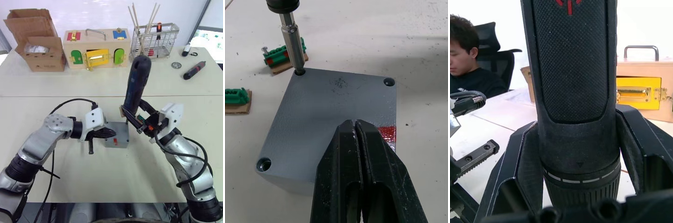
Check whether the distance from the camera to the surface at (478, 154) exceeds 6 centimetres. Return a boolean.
true
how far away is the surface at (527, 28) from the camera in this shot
Around 6.5 centimetres.
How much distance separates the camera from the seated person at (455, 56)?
90.8 centimetres, roughly.
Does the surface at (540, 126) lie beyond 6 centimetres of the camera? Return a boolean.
true
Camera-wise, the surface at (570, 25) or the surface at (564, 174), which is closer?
I'd say the surface at (570, 25).
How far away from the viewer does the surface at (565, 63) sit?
Close to 6.5 centimetres.
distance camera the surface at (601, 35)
I'd estimate 6.3 centimetres.
